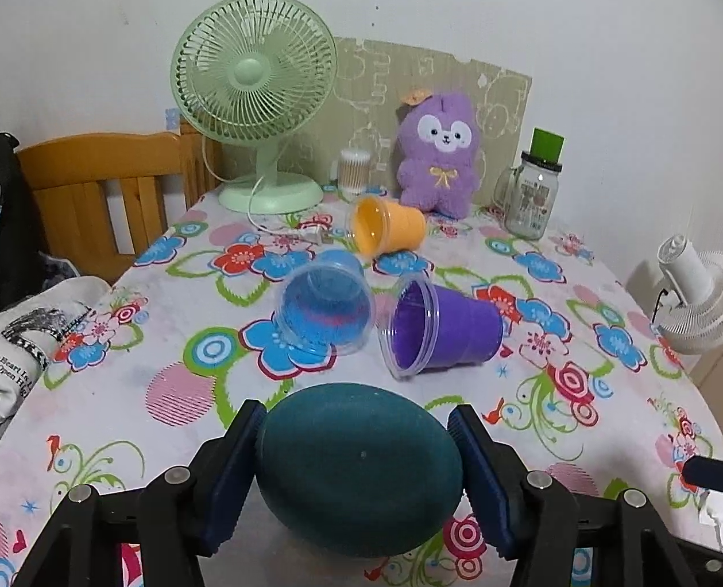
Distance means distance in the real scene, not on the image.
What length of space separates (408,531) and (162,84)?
29.96 inches

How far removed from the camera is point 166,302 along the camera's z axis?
0.314m

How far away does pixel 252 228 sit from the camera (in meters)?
0.464

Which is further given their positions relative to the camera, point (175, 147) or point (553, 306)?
point (175, 147)

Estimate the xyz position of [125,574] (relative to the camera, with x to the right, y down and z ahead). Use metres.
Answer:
(-0.130, 0.152, 0.113)

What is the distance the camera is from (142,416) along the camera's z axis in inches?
8.08

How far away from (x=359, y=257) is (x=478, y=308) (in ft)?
0.622

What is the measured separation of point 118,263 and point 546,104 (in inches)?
39.60

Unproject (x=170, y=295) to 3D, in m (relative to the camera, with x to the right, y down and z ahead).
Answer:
(-0.194, 0.000, 0.324)

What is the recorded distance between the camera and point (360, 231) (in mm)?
436

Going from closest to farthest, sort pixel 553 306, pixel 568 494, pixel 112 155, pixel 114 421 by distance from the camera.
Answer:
pixel 568 494 < pixel 114 421 < pixel 553 306 < pixel 112 155

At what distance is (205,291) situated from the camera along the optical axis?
0.335 metres

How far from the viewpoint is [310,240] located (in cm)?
44.4

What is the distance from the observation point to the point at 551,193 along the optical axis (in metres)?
0.501

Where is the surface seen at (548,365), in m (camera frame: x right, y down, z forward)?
(0.179, 0.066, 0.298)

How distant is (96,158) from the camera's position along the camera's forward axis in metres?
0.554

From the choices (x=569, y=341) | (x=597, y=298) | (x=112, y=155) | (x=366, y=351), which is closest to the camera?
(x=366, y=351)

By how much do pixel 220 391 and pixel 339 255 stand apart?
15.8 centimetres

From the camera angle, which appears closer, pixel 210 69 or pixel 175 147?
pixel 210 69

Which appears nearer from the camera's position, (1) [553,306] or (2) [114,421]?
(2) [114,421]

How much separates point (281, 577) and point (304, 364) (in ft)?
0.533

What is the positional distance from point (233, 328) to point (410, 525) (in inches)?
10.05

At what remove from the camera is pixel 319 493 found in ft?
0.255
